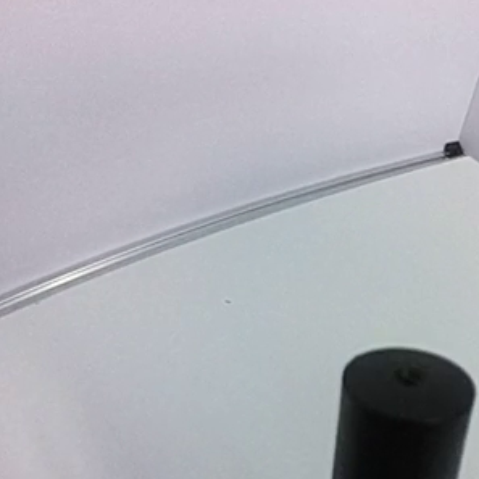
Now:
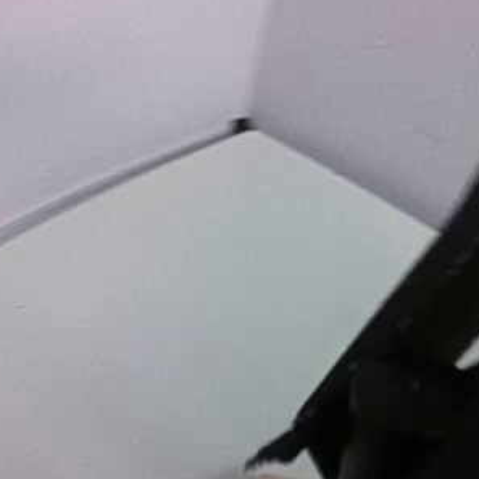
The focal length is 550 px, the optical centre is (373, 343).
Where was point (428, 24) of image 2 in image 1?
out of view
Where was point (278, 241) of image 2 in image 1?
out of view
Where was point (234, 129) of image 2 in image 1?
[446, 153]
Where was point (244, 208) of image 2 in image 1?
[459, 236]
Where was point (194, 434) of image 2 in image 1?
hidden
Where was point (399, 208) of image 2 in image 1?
out of view
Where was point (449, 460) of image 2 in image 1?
on the gripper
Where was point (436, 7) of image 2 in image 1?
out of view
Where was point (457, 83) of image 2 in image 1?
out of view
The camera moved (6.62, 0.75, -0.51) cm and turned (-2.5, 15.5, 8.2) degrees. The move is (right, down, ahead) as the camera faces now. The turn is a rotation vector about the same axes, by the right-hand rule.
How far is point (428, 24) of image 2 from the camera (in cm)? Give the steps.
Same point in image 1: out of view, so can't triangulate
Depth by eye ≈ 61.8 cm
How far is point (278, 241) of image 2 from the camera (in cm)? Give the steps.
Same point in image 1: out of view, so can't triangulate
Depth by eye ≈ 63.0 cm
